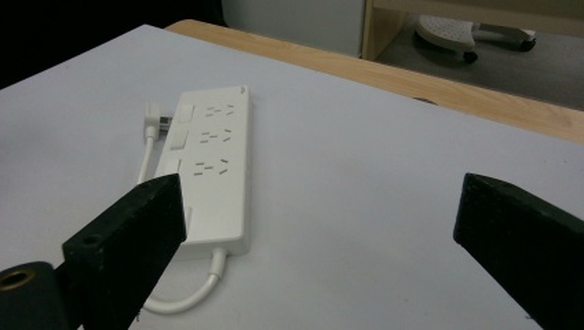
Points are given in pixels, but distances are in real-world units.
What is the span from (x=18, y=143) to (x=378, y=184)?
428mm

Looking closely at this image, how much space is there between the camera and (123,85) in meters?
0.44

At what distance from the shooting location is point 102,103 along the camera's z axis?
0.41 meters

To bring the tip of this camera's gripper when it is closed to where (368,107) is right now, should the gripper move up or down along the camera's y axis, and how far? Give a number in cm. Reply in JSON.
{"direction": "up", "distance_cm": 7.6}

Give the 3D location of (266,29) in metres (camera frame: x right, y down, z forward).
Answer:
(-0.140, -0.758, 1.672)

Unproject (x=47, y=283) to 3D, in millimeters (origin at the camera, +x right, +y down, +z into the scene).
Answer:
(-44, 21, 53)

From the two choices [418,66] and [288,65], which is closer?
[288,65]

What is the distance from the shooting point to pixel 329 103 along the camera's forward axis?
0.38 meters

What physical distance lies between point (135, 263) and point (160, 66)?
1.577 ft

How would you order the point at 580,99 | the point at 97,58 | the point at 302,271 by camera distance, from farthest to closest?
1. the point at 580,99
2. the point at 97,58
3. the point at 302,271

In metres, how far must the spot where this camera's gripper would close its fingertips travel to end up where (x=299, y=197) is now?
0.17

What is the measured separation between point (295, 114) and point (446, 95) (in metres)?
0.21

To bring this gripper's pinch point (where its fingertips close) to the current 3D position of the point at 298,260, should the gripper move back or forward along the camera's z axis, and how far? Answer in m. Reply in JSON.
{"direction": "forward", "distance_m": 0.123}

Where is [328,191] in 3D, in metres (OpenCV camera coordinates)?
(0.035, 0.025, 0.280)

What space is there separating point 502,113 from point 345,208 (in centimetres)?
25.5

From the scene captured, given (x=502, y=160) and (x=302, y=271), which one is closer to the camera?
(x=302, y=271)

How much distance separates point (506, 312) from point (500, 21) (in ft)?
4.35

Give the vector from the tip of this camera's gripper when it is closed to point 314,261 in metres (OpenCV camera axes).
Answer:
(0.009, 0.069, 0.120)

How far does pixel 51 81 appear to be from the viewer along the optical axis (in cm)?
46.9

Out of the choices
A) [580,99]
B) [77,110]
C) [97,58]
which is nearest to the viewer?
[77,110]

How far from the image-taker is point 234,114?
33.1 centimetres

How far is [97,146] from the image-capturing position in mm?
351

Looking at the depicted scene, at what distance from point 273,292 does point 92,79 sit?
0.45 m

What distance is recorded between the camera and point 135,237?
2.72 inches

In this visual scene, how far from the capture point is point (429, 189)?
27.3cm

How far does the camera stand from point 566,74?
4.680 feet

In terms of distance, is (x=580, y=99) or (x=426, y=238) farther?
(x=580, y=99)
